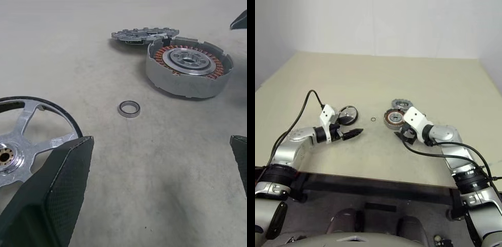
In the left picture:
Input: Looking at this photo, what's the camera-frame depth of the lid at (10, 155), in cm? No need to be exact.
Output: Roughly 9 cm.
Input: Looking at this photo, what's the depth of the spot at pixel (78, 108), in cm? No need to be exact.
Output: Roughly 16 cm.
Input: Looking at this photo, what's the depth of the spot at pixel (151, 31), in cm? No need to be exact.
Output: Roughly 26 cm.
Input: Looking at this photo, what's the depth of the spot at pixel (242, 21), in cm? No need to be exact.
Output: Roughly 19 cm.
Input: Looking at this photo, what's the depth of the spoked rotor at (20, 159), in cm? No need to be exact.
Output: Roughly 9 cm.
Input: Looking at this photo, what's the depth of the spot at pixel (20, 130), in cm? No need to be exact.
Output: Roughly 10 cm.
